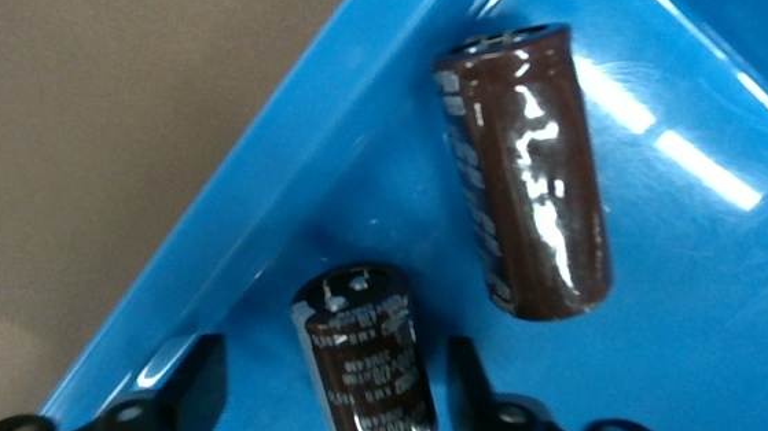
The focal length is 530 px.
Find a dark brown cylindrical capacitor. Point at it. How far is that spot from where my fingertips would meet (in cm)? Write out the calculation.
Where the fingertips would meet: pixel (335, 377), depth ≈ 16.4 cm
Dark brown cylindrical capacitor: pixel (353, 320), depth ≈ 12.1 cm
Ahead = object depth - fingertip depth = 12.1 - 16.4 = -4.3 cm
Right of the fingertips ≈ 0.7 cm
Down from the fingertips ≈ -2.9 cm
Distance = √(ahead² + right² + down²) = √((-4.3)² + 0.7² + (-2.9)²) = 5.2 cm
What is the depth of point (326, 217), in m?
0.139
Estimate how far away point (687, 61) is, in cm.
12.4
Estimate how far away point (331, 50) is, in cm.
9.9
